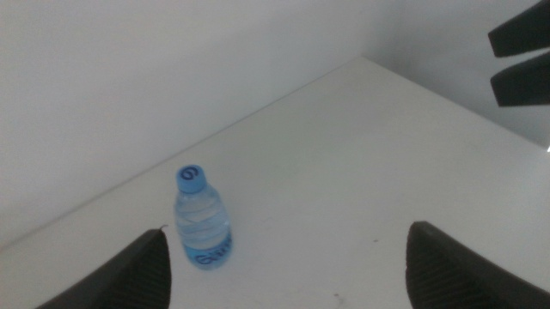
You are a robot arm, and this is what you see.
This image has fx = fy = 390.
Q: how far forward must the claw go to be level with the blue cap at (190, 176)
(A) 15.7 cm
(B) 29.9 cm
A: (B) 29.9 cm
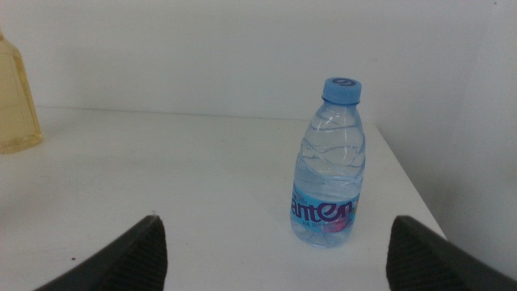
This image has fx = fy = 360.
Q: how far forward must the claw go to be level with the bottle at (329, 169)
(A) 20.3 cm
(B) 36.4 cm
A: (A) 20.3 cm
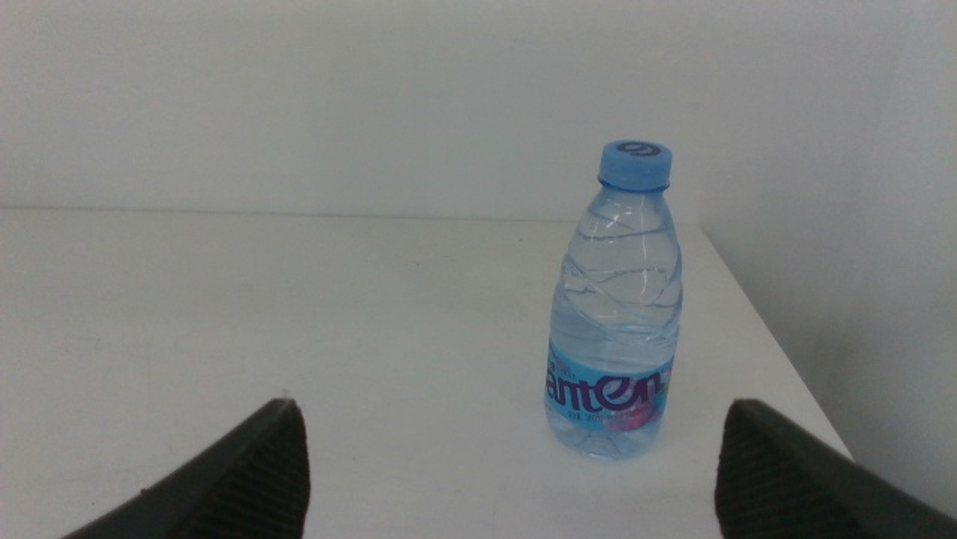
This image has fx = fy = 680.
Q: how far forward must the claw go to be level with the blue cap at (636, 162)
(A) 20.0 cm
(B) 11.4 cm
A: (A) 20.0 cm
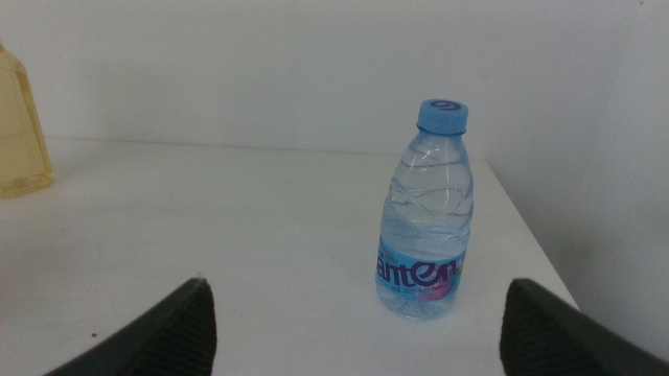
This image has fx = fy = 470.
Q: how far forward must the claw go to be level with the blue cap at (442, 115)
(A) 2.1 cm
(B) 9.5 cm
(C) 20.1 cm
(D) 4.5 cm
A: (C) 20.1 cm
